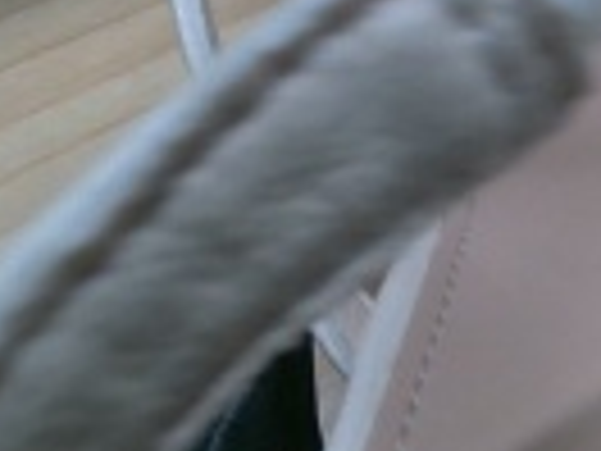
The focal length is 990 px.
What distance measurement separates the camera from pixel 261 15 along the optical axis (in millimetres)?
170

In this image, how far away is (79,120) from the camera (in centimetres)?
16.2

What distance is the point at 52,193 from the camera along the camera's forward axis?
155 mm

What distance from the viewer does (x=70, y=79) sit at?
0.167m

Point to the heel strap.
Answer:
(239, 284)
